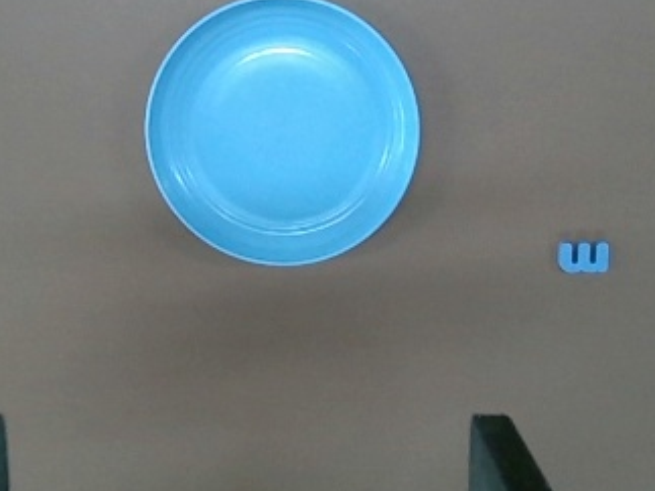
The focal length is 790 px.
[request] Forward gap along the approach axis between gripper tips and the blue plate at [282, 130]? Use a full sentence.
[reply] In the gripper's forward direction, the gap from the tips to the blue plate measures 42.5 cm.
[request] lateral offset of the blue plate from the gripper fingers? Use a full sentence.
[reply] The lateral offset of the blue plate from the gripper fingertips is 0.4 cm to the right.
